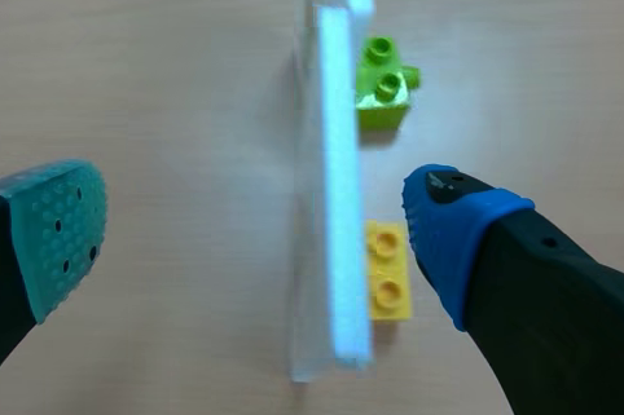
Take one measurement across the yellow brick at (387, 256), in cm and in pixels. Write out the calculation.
Physical size ~ 3.6 cm
Opposite edges: (385, 221), (391, 321)
Size in the image = sqrt((391 - 385)**2 + (321 - 221)**2) = 100 px
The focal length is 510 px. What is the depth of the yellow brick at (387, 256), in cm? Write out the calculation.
Depth = focal length * physical size / size in the image = 510 * 3.6 / 100 = 18.4 cm
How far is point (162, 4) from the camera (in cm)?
23.7
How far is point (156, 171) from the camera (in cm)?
20.7
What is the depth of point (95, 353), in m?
0.181
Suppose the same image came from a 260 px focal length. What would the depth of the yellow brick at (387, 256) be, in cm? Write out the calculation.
Depth = focal length * physical size / size in the image = 260 * 3.6 / 100 = 9.4 cm
